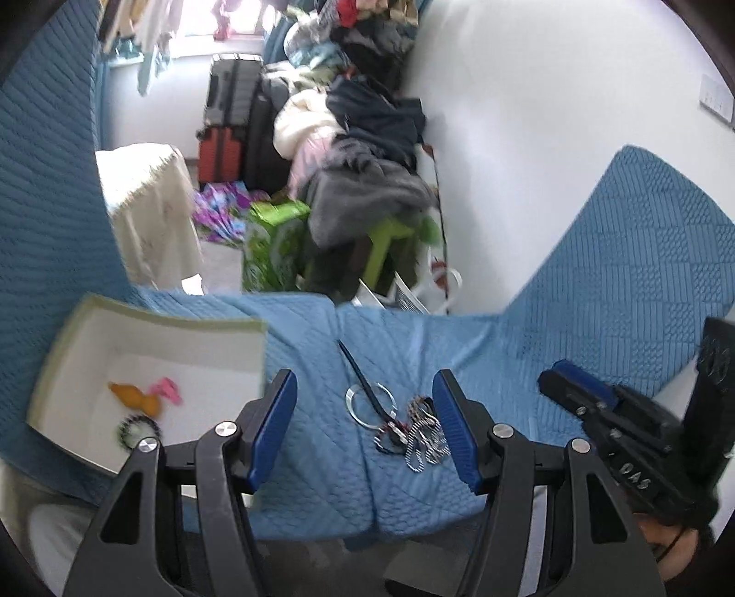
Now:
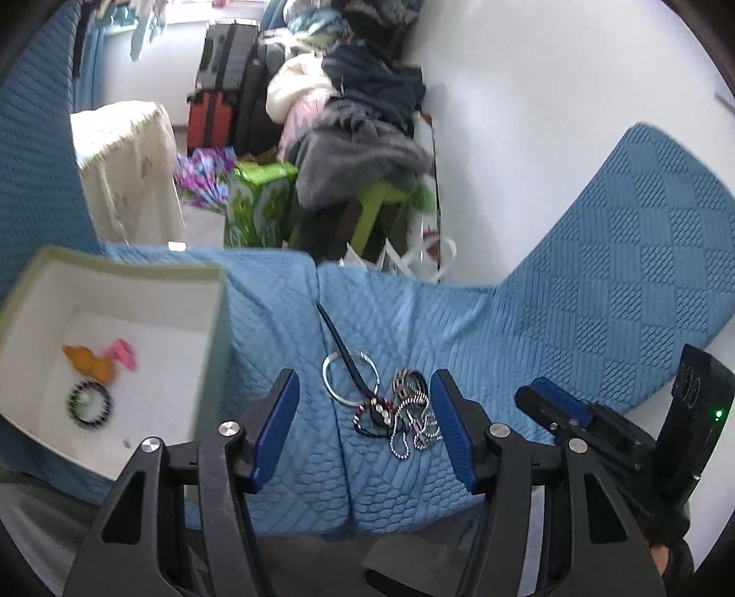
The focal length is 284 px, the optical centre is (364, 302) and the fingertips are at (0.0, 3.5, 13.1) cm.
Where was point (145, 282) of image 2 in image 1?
[187, 330]
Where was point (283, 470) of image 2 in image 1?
[316, 483]
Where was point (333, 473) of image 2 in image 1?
[359, 485]
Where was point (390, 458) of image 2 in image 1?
[407, 471]
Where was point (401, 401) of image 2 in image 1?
[415, 423]
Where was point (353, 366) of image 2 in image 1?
[373, 396]
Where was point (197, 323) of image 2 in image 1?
[234, 362]
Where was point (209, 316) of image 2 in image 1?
[248, 358]
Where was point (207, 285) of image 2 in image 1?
[249, 334]
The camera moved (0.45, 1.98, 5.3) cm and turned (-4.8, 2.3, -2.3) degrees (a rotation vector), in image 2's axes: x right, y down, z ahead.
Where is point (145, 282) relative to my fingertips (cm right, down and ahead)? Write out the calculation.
In image 1: (187, 330)
Lens distortion: too large to triangulate
Depth ~ 19.5 cm
Right of the camera ~ -19.4 cm
Down from the camera ~ -1.8 cm
From the fingertips = (right, down, depth) - fingertips = (-19.4, -1.8, 19.5) - (0.0, 3.5, 13.1) = (-19.4, -5.3, 6.4) cm
Between the fingers? no
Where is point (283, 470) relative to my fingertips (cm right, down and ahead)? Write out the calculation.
In image 1: (316, 483)
Lens distortion: too large to triangulate
Depth ~ 21.6 cm
Right of the camera ~ -7.3 cm
Down from the camera ~ 15.1 cm
From the fingertips = (right, down, depth) - fingertips = (-7.3, 15.1, 21.6) - (0.0, 3.5, 13.1) = (-7.3, 11.6, 8.5) cm
Between the fingers? no
